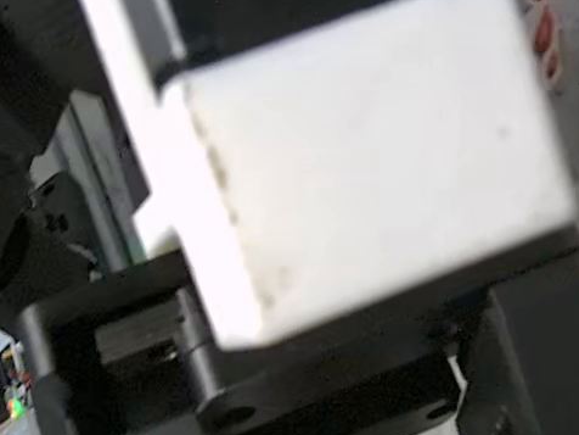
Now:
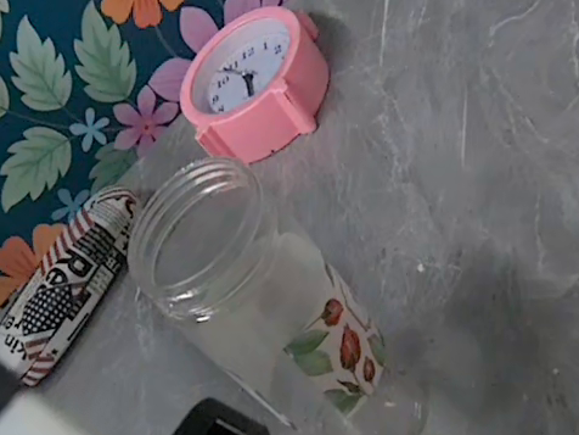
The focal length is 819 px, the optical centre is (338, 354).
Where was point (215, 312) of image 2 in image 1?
out of view
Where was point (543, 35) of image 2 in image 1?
out of view
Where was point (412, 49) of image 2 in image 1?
out of view
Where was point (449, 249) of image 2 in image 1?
out of view
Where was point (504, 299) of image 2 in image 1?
out of view
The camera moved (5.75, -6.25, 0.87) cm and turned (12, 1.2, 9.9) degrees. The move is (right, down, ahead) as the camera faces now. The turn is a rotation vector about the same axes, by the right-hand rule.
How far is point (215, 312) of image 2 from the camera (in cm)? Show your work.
Same point in image 1: out of view, so can't triangulate
Estimated depth ≈ 32.6 cm
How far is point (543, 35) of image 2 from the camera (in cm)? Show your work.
Same point in image 1: out of view, so can't triangulate
Estimated depth ≈ 52.5 cm
